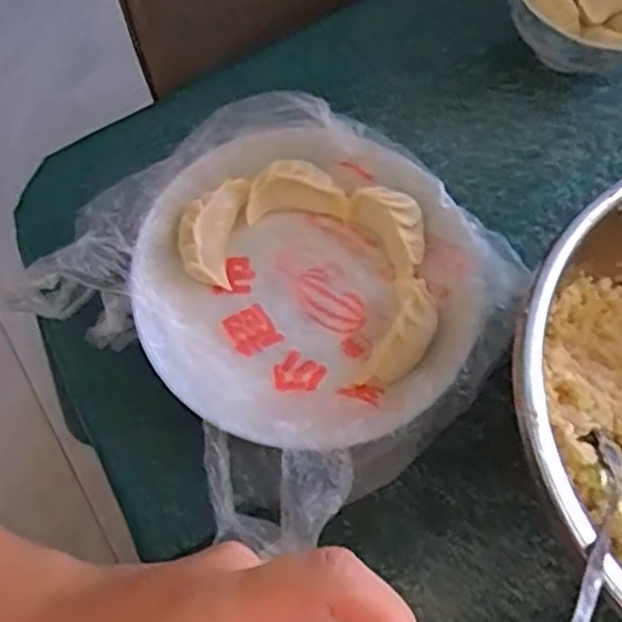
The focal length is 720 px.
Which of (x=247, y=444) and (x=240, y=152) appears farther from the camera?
(x=240, y=152)

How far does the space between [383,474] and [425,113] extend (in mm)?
261

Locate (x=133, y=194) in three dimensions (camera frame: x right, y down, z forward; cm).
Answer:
(-10.6, -7.0, 42.5)

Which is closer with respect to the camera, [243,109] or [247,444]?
[247,444]

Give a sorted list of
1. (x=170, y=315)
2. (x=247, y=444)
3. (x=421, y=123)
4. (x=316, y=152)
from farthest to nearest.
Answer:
(x=421, y=123) → (x=316, y=152) → (x=170, y=315) → (x=247, y=444)

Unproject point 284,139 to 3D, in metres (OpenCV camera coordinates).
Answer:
(-0.017, -0.105, 0.441)

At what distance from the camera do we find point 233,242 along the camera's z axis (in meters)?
0.435

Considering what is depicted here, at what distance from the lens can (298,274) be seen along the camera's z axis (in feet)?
1.419

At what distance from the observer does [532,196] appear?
0.486 meters

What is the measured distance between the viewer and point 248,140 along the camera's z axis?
437 millimetres

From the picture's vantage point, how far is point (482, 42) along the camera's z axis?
1.732ft

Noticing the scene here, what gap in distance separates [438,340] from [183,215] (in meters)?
0.164

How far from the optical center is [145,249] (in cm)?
41.2

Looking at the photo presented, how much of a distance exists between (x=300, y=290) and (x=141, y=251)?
0.313ft

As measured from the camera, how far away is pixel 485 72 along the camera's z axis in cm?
52.0

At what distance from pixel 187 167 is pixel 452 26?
237 mm

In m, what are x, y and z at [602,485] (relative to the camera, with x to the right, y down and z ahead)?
(0.127, 0.076, 0.325)

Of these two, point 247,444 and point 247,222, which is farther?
point 247,222

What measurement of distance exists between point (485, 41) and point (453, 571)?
14.32 inches

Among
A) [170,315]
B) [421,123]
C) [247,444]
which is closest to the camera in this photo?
[247,444]

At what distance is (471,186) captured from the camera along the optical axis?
482 millimetres

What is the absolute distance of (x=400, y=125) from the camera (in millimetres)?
498

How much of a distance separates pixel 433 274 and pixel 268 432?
0.143 metres
